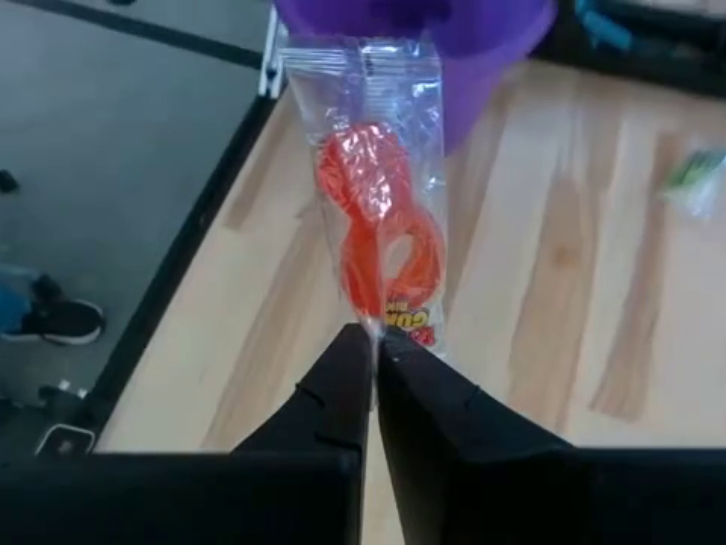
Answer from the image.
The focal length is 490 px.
<question>Could you tell me how far apart the purple cup seen at (x=460, y=37) and the small green candy seen at (x=698, y=167) really are? Reply in plain English.</question>
<answer>approx 8.0 inches</answer>
<question>how far away is the purple cup seen at (x=460, y=37) from the camera in this shot
Reply in plain English.</question>
<answer>I'd say 14.8 inches.</answer>
<question>Give me the range from the camera to the small green candy seen at (x=698, y=167). Reply in plain English.</question>
<answer>It's roughly 14.9 inches from the lens.</answer>
<question>distance the surface at (x=14, y=256) and the surface at (x=268, y=348)
Reply in plain English.</question>
<answer>Roughly 49.5 inches.</answer>
<question>The surface at (x=88, y=264) or the surface at (x=451, y=155): which one is nearer the camera? Reply in plain English.</question>
<answer>Pretty sure it's the surface at (x=451, y=155).</answer>
<question>How much distance separates the camera from the surface at (x=49, y=127)? Reply in plain English.</question>
<answer>Close to 56.1 inches.</answer>
<question>the depth at the surface at (x=539, y=392)? Reply in plain English.</question>
<answer>Roughly 12.5 inches from the viewpoint.</answer>
<question>Compute the depth of the surface at (x=380, y=470) in camera coordinates. Reply in plain English.</question>
<answer>Roughly 11.8 inches.</answer>
